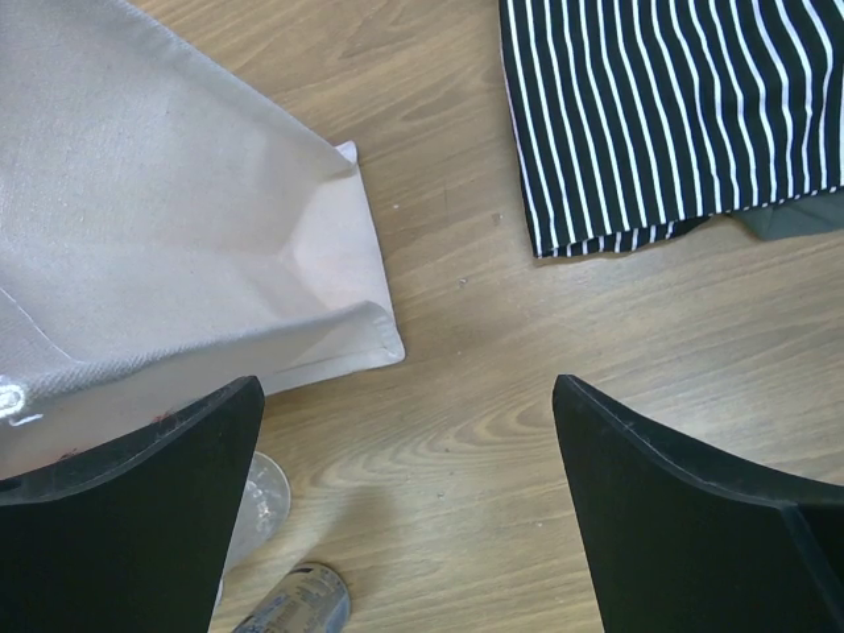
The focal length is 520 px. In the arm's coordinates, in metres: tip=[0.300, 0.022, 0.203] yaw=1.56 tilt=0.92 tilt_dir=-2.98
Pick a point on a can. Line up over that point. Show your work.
Can: pixel (309, 603)
Going straight down, the gripper lands at: (481, 357)
Error right in the image ≈ -0.103 m
Error up in the image ≈ -0.149 m
Image right, in the arm's axes = (cos(yaw), sin(yaw)) = (cos(1.56), sin(1.56)) = (0.011, 1.000)
Image up, in the arm's axes = (-sin(yaw), cos(yaw)) = (-1.000, 0.011)
Move = error right · image right + error up · image up = -0.103 · (0.011, 1.000) + (-0.149) · (-1.000, 0.011) = (0.148, -0.105) m
New position = tip + move = (0.300, 0.022) + (0.148, -0.105) = (0.448, -0.083) m
Length of the move = √(0.148² + (-0.105)²) = 0.181 m
Lined up to begin with (within 0.02 m)? 0.181 ≥ 0.02, so no
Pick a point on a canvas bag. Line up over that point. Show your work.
Canvas bag: pixel (189, 243)
Going straight down, the gripper lands at: (481, 357)
Error right in the image ≈ -0.103 m
Error up in the image ≈ 0.054 m
Image right, in the arm's axes = (cos(yaw), sin(yaw)) = (cos(1.56), sin(1.56)) = (0.011, 1.000)
Image up, in the arm's axes = (-sin(yaw), cos(yaw)) = (-1.000, 0.011)
Move = error right · image right + error up · image up = -0.103 · (0.011, 1.000) + 0.054 · (-1.000, 0.011) = (-0.055, -0.102) m
New position = tip + move = (0.300, 0.022) + (-0.055, -0.102) = (0.245, -0.080) m
Length of the move = √((-0.055)² + (-0.102)²) = 0.116 m
Lined up to begin with (within 0.02 m)? 0.116 ≥ 0.02, so no
